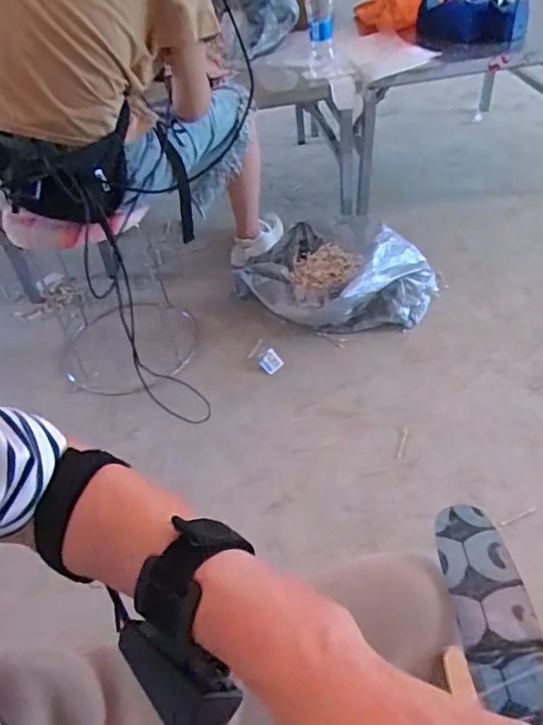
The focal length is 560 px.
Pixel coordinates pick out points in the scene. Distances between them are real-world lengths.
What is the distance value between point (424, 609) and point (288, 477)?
705 mm

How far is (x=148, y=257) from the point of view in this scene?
1.606 meters

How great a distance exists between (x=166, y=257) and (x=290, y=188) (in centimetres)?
60.7

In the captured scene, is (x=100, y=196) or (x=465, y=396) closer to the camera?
(x=100, y=196)

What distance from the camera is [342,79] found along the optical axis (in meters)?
1.356

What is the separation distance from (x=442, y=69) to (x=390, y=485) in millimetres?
1039

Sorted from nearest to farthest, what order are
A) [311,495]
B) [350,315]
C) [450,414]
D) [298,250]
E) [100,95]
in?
[100,95]
[311,495]
[450,414]
[350,315]
[298,250]

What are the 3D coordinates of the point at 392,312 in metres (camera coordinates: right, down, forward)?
(0.299, -0.123, 1.378)

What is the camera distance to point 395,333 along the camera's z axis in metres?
1.402

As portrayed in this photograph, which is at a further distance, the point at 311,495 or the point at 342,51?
the point at 342,51

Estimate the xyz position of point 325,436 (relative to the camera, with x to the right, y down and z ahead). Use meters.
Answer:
(0.117, 0.160, 1.210)

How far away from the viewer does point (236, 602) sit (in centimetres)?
25.0

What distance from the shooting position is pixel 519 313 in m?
1.411

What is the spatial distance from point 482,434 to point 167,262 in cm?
99.8

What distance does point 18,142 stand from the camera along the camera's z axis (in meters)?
0.939

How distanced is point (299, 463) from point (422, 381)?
0.358 metres

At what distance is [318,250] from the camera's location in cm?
153.9

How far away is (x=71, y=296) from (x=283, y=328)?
2.138 ft

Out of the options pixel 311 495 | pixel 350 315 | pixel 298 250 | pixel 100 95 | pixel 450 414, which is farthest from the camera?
pixel 298 250

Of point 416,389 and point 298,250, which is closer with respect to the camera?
point 416,389

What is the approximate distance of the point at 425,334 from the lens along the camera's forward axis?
4.568 ft

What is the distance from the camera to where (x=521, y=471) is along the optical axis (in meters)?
1.121

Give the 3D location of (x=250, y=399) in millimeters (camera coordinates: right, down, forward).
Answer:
(-48, 86, 1292)
